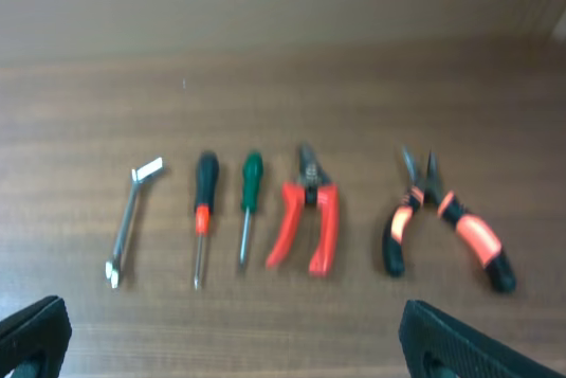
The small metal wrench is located 0.27m from the end effector's fingertips.
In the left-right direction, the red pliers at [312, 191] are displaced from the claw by 0.07m right.
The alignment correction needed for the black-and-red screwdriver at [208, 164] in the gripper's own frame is 0.03m left and 0.05m down.
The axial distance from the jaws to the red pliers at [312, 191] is 0.21m.
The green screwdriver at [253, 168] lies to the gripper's right.
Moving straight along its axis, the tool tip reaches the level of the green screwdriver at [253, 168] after 0.24m.
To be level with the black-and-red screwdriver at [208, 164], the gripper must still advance 0.25m.
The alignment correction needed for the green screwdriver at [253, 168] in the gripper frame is 0.02m right and 0.05m down.
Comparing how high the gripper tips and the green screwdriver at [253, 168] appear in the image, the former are lower.
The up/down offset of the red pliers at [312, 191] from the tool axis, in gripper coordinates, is 0.06m down.
